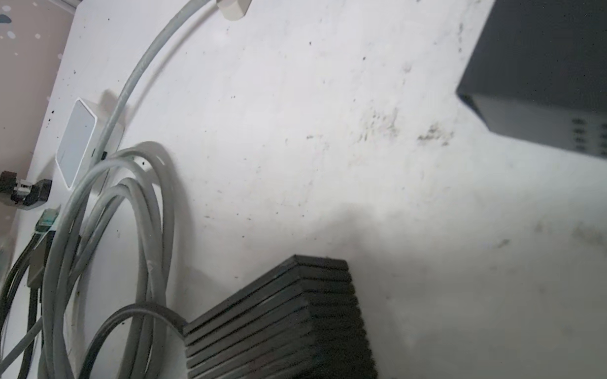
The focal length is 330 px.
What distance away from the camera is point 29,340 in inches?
11.28

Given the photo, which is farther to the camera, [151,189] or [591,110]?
[151,189]

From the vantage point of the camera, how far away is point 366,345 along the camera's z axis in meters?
0.10

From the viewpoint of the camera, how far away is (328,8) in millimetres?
163

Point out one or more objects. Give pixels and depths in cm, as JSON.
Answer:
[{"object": "switch", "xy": [268, 318], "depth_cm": 10.5}]

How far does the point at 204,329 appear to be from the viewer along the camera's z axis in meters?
0.13

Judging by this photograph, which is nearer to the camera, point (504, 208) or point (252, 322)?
point (504, 208)

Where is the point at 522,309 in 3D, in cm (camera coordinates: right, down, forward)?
(5.7, 3.0, 8.1)

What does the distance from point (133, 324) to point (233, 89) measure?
5.33 inches

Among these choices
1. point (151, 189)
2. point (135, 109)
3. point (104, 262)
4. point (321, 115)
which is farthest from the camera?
point (135, 109)

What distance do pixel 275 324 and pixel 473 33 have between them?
0.362ft

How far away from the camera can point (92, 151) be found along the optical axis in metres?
0.31

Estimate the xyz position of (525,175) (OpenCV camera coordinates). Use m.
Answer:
(0.062, -0.004, 0.088)

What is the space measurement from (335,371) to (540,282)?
5.9 centimetres

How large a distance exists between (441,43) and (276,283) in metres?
0.10

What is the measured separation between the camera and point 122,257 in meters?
0.26

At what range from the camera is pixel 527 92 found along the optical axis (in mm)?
71

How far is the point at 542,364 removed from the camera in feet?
0.25
